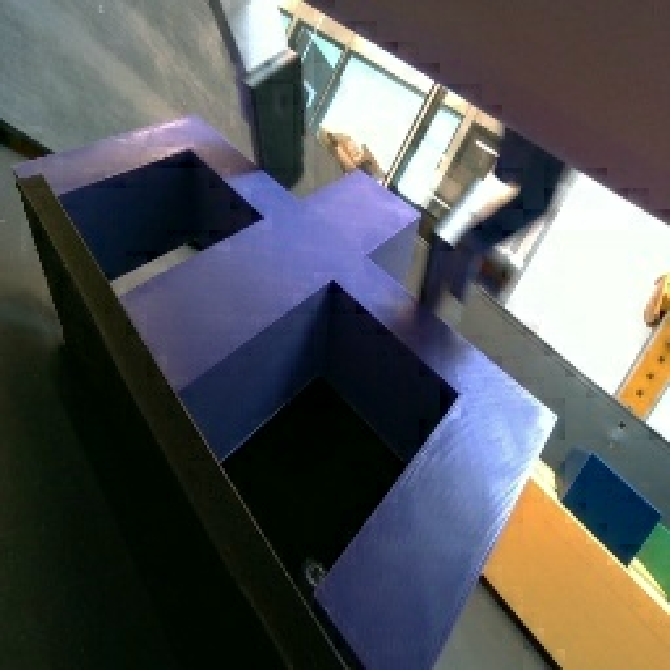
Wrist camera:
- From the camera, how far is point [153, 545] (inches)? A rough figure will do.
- 4 in.
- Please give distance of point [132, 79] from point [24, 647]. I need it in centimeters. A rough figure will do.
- 31 cm.
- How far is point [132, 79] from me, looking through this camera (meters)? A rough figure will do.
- 0.30 m.
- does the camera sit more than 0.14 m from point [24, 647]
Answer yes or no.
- No.
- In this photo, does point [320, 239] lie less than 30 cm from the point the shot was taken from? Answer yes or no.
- Yes.
